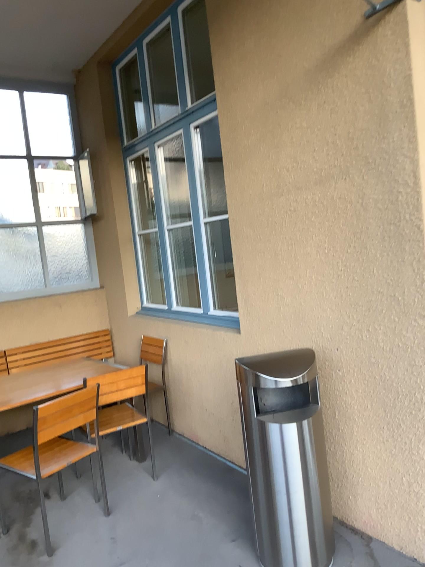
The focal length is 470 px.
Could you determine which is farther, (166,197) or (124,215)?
(124,215)

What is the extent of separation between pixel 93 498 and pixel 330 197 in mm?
2476

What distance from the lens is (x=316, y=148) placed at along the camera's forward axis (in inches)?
96.3

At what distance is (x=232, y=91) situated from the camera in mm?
2969

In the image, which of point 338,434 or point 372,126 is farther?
point 338,434

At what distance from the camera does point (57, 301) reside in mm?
4930

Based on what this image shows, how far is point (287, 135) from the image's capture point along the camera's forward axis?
2.60 metres

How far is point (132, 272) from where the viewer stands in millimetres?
4707

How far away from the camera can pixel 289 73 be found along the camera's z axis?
2.53m

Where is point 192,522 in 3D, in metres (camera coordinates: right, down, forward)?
(-0.11, 1.45, 2.78)

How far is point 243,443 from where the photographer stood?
2.29 meters

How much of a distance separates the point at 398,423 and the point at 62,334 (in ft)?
12.0

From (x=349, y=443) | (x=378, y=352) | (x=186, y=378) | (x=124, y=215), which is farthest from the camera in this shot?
(x=124, y=215)

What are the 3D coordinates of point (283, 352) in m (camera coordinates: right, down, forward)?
(0.35, 0.37, 2.31)

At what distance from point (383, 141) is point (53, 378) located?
2969 millimetres

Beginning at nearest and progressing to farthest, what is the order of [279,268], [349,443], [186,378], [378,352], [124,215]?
[378,352], [349,443], [279,268], [186,378], [124,215]

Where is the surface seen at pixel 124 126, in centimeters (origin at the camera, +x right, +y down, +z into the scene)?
(-87, -151, 470)

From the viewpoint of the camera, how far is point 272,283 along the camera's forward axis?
9.44 feet

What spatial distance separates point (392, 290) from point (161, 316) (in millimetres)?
2418

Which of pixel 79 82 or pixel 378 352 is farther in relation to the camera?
pixel 79 82

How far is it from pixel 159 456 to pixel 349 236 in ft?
7.92

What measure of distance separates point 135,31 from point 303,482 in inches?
149

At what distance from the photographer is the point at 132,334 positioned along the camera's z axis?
187 inches
